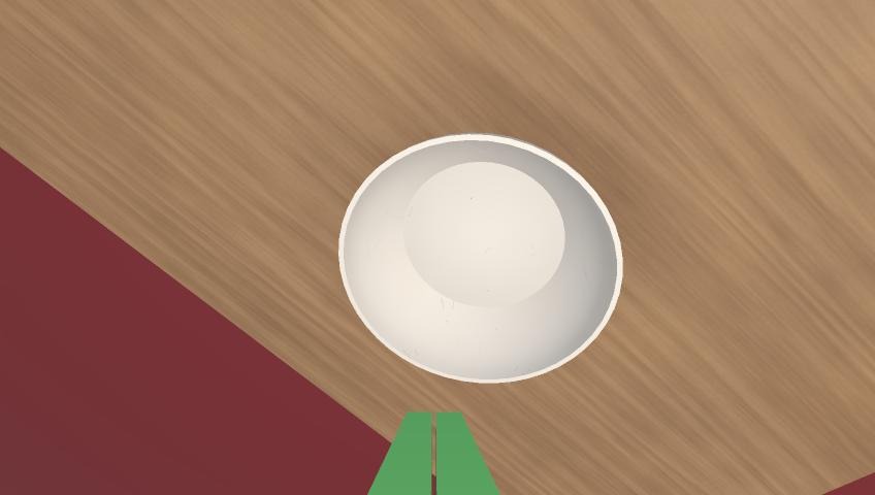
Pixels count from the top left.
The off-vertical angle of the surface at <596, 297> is 24 degrees.
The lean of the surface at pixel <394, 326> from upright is 23 degrees.
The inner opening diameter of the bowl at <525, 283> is 8.7 cm.
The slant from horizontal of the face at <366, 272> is 62 degrees.
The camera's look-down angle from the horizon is 61 degrees.
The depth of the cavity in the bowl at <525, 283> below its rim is 2.4 cm.
